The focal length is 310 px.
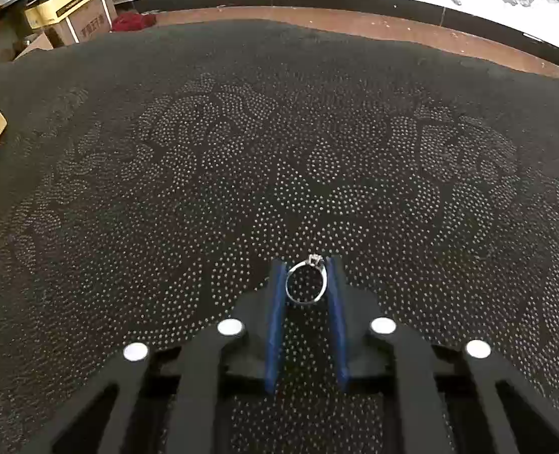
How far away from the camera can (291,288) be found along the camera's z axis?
129mm

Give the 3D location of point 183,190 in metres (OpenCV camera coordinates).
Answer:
(-0.050, -0.018, 0.156)

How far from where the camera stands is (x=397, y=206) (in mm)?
143

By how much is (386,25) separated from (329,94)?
1194mm

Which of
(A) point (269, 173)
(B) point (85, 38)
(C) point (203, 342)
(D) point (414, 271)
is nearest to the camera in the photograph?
(C) point (203, 342)

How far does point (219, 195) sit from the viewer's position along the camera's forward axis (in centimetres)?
15.3

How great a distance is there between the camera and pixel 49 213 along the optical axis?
0.510 ft

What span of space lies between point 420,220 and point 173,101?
0.17 metres

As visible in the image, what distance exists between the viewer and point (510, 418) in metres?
0.05

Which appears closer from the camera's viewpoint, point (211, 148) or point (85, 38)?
point (211, 148)

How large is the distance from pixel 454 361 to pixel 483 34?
1.55m

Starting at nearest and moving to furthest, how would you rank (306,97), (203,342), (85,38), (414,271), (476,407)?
(476,407)
(203,342)
(414,271)
(306,97)
(85,38)

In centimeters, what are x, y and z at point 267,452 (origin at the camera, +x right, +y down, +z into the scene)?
(-0.7, 8.9, 9.7)

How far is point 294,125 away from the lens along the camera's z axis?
0.17 meters

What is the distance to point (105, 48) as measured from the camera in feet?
0.83

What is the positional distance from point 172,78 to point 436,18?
1359 mm

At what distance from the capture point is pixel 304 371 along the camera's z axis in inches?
4.43

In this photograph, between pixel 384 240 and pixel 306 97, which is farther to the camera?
pixel 306 97

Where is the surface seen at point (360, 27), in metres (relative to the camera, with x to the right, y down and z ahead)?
(0.313, -0.798, 1.018)

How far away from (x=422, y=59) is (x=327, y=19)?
1.12 m

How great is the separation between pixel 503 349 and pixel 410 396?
3.54 inches

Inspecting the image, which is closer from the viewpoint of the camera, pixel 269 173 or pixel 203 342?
pixel 203 342

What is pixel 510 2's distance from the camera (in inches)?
30.77
